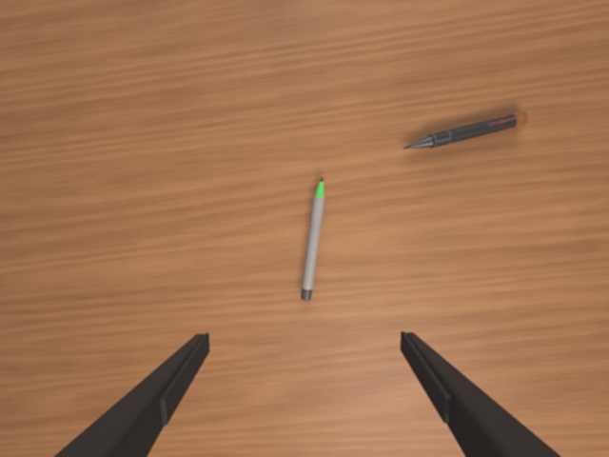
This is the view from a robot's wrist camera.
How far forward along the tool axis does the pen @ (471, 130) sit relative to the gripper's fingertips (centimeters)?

The pen @ (471, 130) is 10.7 centimeters ahead.

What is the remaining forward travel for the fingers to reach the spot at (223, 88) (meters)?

Approximately 0.125 meters.

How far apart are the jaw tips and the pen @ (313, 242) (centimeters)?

11.7 centimeters away.

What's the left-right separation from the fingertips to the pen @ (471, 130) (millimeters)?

Best guess: 122 millimeters right.

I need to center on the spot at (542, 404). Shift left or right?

Pretty sure it's right.

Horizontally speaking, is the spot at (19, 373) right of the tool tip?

No

